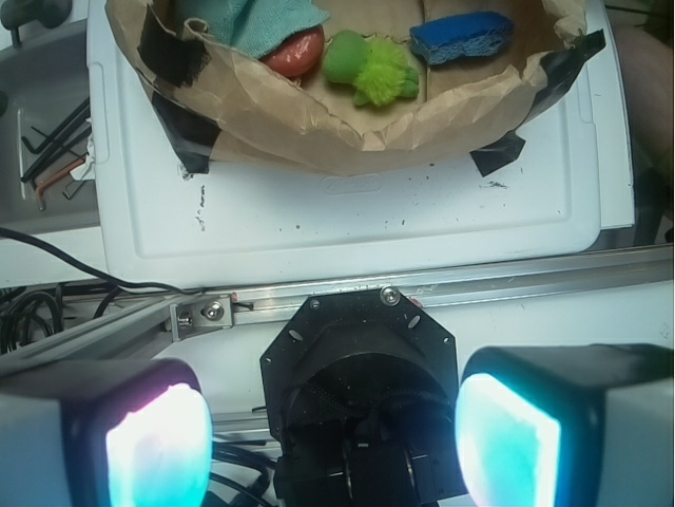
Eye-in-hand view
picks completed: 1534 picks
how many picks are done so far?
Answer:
1534 picks
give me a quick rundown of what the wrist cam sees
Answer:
A brown paper bag with black tape on it sits on a white plastic surface, with a teal cloth, a shiny red item, a fuzzy green item and something blue and spongy inside. Below that are metal rails and a black mount, with two glowing gripper fingers at the bottom corners. There's a grey tray with hex keys on the left.
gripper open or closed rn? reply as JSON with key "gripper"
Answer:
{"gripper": "open"}
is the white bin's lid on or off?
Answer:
Lid is on
Assess if the metal rail near (422,290) is at a larger distance from the camera than the point at (169,63).
Answer:
Yes.
camera to the point at (462,329) distance pls
In m, please. Reply in plain English.
Answer:
I'd say 0.259 m.
Would you say the point at (597,64) is behind the point at (201,44), depth-wise, from the camera's view?
Answer:
Yes.
Of the point at (254,358) and the point at (195,62), which is a longer way from the camera? Reply in plain English.
Answer:
It's the point at (254,358).
